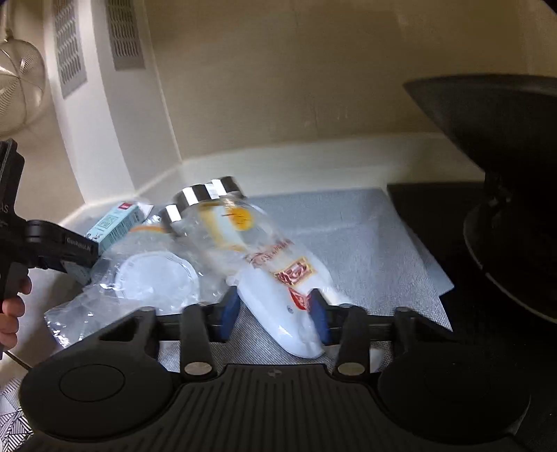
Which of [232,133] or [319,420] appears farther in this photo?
[232,133]

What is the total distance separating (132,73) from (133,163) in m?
0.162

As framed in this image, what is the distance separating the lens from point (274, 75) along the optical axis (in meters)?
0.361

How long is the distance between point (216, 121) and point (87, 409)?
45.1 cm

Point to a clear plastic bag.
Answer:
(146,275)

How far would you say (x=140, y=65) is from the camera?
33.6 centimetres

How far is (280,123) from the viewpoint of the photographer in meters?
0.401

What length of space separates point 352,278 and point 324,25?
14.82 inches

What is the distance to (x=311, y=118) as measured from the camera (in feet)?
1.278

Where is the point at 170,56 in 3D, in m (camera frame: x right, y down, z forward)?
(-0.195, -0.319, 0.355)

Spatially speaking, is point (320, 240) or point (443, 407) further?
point (320, 240)

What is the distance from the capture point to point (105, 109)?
294mm

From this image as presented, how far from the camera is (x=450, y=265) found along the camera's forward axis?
18.1 cm

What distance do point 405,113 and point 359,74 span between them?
0.319ft

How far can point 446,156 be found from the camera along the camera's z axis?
1.172ft

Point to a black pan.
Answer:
(501, 145)

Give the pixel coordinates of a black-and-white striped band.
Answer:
[205, 198]

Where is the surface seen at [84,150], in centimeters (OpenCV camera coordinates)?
(-32.7, -14.3, 33.0)

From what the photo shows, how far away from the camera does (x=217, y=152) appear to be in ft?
1.454

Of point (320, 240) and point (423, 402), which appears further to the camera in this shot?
point (320, 240)
